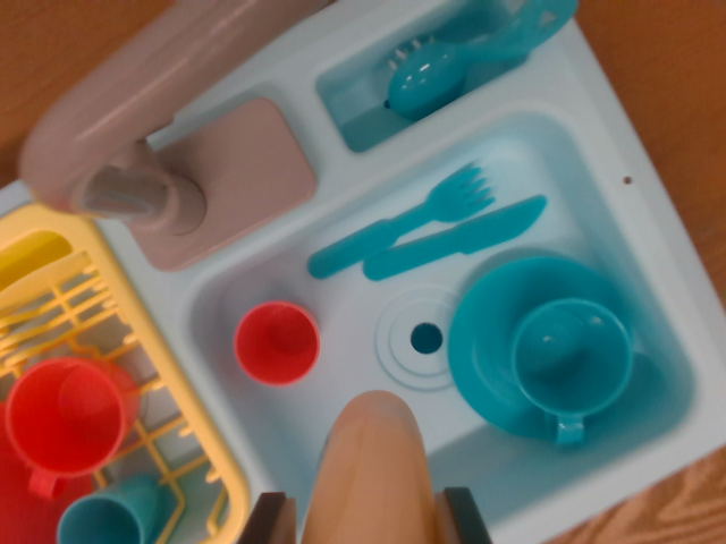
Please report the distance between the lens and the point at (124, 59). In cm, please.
14.6

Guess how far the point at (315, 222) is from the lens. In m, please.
0.328

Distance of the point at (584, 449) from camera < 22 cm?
No

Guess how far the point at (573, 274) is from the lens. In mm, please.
371

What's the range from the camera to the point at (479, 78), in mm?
333

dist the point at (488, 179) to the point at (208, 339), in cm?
17.0

